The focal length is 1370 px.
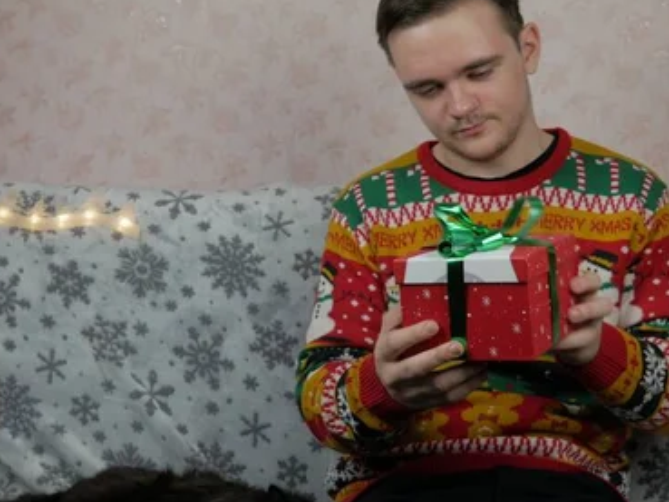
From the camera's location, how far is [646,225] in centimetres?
169

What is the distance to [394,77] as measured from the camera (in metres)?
2.36

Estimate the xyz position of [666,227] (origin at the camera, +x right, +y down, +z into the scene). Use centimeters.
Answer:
(41, -3, 170)

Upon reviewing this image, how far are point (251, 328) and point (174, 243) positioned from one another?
0.60ft

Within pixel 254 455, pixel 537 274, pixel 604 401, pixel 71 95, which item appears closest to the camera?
pixel 537 274

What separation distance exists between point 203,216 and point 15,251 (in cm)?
32

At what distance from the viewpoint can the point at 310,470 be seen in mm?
2101

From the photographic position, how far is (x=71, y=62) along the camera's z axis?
98.7 inches

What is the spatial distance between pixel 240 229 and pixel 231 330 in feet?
0.52

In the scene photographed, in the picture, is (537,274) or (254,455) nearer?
(537,274)

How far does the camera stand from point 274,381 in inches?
83.4

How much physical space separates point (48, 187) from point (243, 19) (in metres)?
0.46

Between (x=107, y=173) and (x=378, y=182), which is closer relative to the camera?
(x=378, y=182)

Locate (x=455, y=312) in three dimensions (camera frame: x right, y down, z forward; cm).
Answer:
(11, 6, 128)

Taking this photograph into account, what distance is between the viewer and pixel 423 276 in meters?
1.28

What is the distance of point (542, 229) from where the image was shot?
1.66m

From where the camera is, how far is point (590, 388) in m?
1.48

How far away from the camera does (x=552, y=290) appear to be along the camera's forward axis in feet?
4.19

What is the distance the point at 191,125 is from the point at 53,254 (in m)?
0.39

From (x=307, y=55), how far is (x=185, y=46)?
23cm

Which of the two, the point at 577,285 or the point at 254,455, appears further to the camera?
the point at 254,455

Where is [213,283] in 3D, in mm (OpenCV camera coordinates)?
(-190, 51, 2148)

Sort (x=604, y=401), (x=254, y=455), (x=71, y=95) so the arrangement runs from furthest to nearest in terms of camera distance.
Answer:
1. (x=71, y=95)
2. (x=254, y=455)
3. (x=604, y=401)
